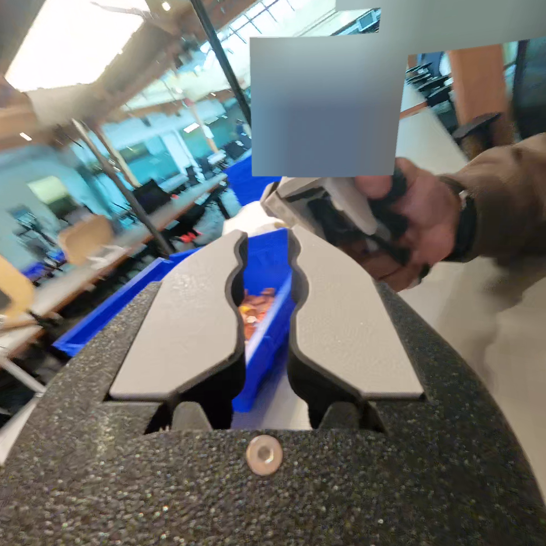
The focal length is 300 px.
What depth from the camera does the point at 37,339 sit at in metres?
1.628

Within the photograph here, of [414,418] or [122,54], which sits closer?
[414,418]

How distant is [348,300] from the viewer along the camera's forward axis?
8.8 centimetres

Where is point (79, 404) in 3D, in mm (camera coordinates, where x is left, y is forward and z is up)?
(40, 62, -27)

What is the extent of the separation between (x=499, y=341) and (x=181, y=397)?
27.9 cm

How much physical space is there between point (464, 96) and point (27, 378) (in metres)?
1.836

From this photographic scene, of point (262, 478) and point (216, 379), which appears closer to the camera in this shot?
point (262, 478)

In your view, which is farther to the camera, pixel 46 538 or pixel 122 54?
pixel 122 54

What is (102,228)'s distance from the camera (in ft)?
6.393

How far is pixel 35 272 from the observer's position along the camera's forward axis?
3666 millimetres

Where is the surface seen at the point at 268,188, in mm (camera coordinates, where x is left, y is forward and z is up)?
(3, 179, 53)

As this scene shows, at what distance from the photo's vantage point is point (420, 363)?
7.1cm

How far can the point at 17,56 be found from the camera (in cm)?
51.0

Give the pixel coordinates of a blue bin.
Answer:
(106,316)

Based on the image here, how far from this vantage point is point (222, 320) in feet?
0.268

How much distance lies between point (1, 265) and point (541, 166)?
2.344 ft

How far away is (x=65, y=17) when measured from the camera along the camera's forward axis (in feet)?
1.578

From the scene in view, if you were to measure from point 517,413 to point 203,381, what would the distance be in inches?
9.27
